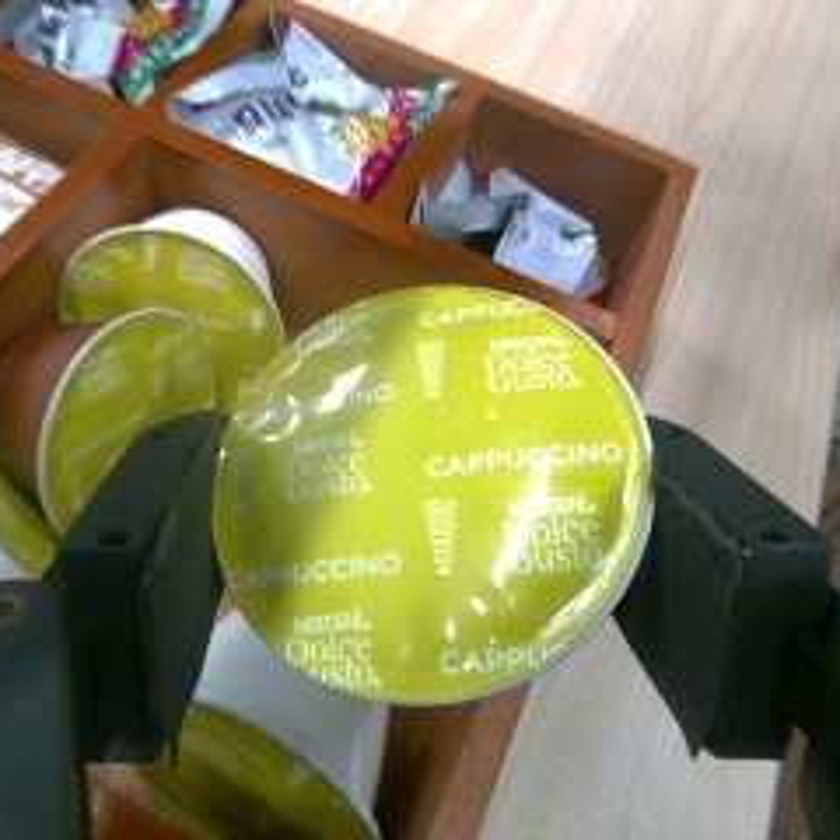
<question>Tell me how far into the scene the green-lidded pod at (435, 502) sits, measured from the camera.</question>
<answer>~7.9cm</answer>
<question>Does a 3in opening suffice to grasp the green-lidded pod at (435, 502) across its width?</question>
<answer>yes</answer>
